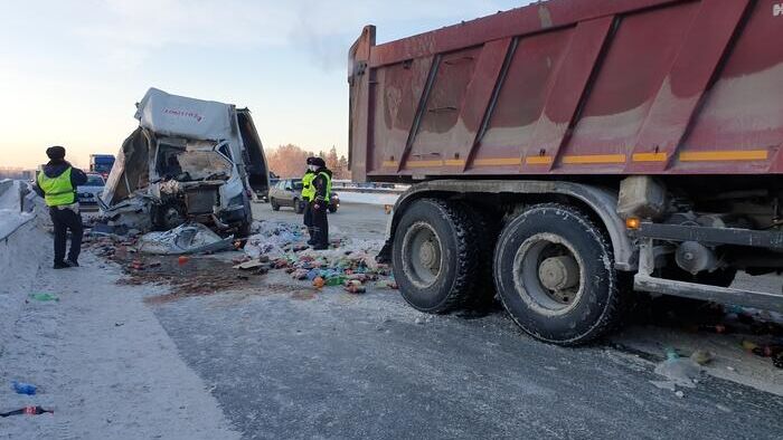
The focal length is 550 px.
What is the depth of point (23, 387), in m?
3.217
